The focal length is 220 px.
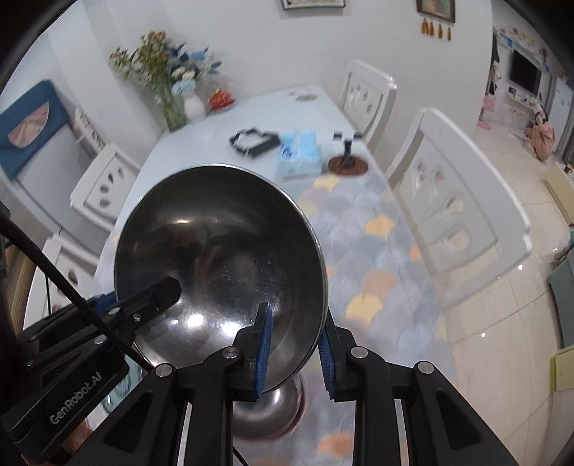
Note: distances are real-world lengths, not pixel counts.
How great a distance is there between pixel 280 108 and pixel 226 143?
273mm

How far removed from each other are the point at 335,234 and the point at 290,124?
0.457 metres

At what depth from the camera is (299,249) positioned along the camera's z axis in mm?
112

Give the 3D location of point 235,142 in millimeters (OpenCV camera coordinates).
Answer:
(-157, -334, 585)

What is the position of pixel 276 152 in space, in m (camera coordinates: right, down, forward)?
(-0.033, -0.272, 0.545)

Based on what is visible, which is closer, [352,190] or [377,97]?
[352,190]

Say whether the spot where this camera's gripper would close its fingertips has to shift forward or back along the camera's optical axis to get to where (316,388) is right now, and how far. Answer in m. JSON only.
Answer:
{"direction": "forward", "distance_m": 0.129}

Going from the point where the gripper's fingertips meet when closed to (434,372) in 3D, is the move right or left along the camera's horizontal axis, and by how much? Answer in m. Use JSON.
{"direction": "right", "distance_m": 0.051}

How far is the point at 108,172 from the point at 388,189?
0.960 meters

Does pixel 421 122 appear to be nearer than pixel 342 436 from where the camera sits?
No

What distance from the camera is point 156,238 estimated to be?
0.118 metres

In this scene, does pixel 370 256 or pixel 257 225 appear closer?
pixel 257 225

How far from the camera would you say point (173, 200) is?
0.362 feet

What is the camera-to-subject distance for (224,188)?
0.113 m

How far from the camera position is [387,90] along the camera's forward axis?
0.430 meters

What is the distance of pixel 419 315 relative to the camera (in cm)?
27.7

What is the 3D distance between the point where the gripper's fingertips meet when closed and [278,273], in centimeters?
2.7

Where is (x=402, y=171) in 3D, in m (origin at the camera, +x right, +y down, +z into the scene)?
(0.281, -0.205, 0.466)

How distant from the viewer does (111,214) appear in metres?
0.615

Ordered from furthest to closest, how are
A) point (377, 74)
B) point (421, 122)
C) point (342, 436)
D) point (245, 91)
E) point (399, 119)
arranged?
1. point (245, 91)
2. point (399, 119)
3. point (377, 74)
4. point (421, 122)
5. point (342, 436)

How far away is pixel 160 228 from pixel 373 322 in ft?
0.940

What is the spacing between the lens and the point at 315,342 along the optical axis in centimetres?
9.4

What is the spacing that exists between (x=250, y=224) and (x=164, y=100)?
3.266 ft

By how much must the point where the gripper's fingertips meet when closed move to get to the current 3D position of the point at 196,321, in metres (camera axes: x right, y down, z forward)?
(-0.065, 0.010, 0.010)

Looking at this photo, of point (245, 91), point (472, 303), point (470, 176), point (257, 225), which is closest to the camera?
point (257, 225)

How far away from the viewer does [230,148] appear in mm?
603
